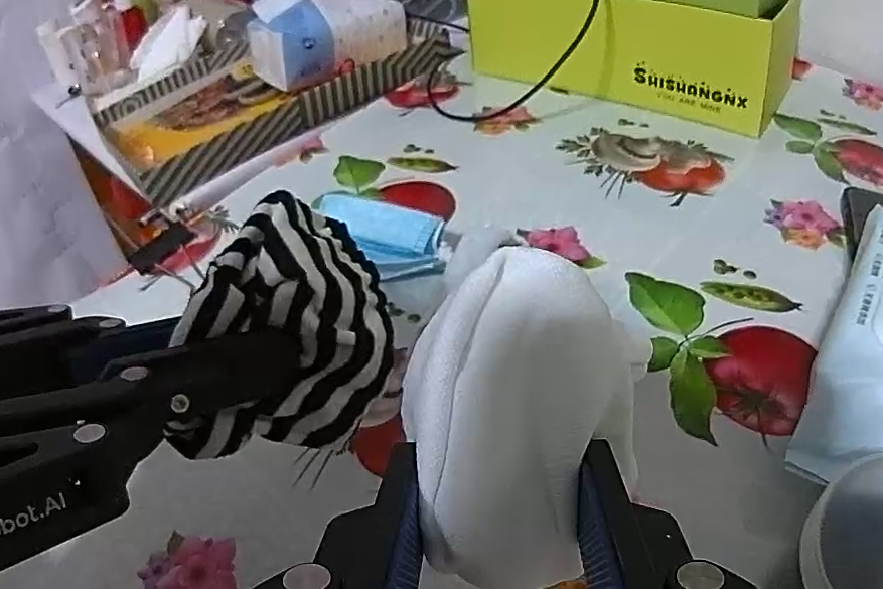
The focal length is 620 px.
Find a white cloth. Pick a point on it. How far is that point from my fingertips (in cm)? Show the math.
Where the fingertips would meet: pixel (499, 471), depth: about 12.9 cm
White cloth: pixel (518, 361), depth: about 11.0 cm
Forward = object depth - fingertip depth = 11.0 - 12.9 = -1.9 cm
Right of the fingertips: about 0.3 cm
Down from the fingertips: about -2.5 cm
Distance = sqrt(forward^2 + right^2 + down^2) = sqrt((-1.9)^2 + 0.3^2 + (-2.5)^2) = 3.2 cm
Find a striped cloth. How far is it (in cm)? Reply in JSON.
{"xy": [296, 321], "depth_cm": 15.8}
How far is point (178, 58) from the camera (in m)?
0.612
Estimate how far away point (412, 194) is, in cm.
40.9
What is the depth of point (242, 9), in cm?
65.6
